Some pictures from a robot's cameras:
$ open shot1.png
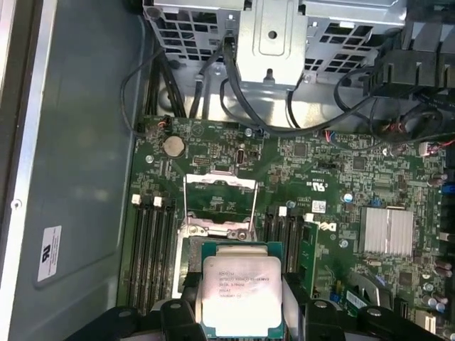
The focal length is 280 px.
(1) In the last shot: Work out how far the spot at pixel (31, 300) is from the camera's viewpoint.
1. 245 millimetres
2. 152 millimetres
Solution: 2
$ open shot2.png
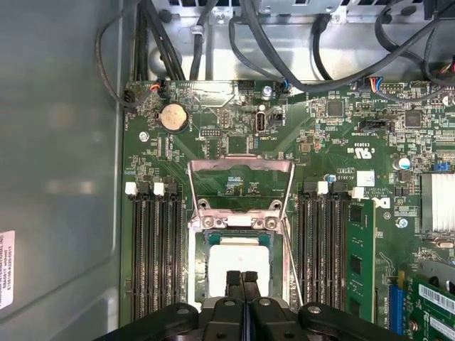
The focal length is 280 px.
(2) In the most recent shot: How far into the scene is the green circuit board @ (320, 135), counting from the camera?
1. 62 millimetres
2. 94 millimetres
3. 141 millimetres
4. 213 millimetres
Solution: 4
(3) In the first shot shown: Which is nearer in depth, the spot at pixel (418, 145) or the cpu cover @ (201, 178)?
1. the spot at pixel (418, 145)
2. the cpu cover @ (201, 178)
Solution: 2
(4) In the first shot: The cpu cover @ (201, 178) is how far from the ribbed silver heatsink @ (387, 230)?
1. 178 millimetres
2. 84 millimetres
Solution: 1
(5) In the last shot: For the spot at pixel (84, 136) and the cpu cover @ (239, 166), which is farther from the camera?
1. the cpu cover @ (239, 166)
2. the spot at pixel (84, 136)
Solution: 1
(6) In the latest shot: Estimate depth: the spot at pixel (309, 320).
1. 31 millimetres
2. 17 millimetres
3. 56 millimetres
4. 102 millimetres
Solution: 4
